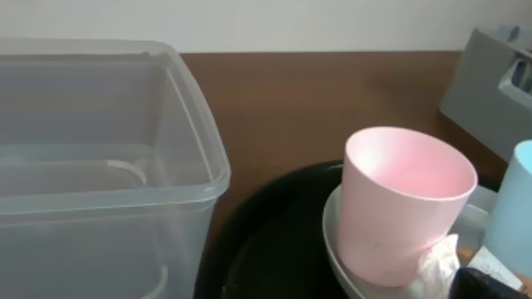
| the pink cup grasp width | 3 inches |
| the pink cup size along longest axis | 4 inches |
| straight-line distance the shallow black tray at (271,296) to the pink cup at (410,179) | 5 inches |
